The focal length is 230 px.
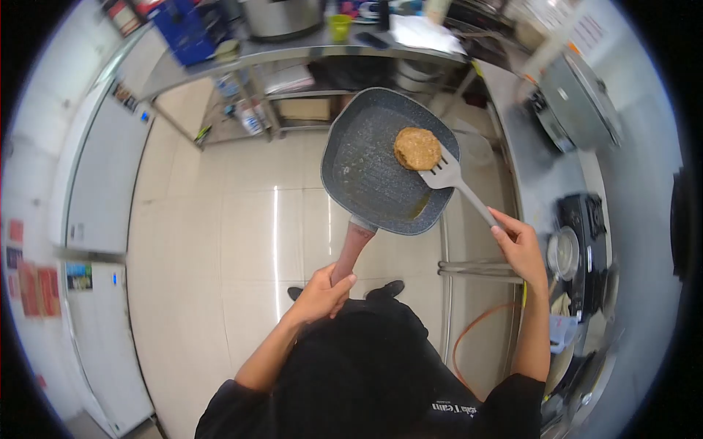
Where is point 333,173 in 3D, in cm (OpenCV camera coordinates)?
(-2.0, -8.8, 38.8)

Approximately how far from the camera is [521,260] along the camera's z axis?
0.262 m

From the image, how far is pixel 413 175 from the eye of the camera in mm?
420

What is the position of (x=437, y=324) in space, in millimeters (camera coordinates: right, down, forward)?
(685, 748, 1445)

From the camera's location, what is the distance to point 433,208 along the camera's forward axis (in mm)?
406

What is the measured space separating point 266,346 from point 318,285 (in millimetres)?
145

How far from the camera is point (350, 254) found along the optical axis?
38.1 centimetres

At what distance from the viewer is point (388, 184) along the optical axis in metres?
0.412

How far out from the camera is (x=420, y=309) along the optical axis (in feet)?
4.786

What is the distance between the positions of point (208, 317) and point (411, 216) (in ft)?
5.186

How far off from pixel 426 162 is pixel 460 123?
1.752 metres

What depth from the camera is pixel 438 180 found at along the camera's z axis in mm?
376

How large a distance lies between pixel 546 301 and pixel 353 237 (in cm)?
35.3

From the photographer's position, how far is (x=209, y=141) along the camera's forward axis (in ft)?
5.135

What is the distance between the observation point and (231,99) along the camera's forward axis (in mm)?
1551

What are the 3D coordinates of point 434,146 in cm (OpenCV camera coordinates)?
(16.1, -13.8, 36.6)

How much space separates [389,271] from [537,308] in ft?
4.101
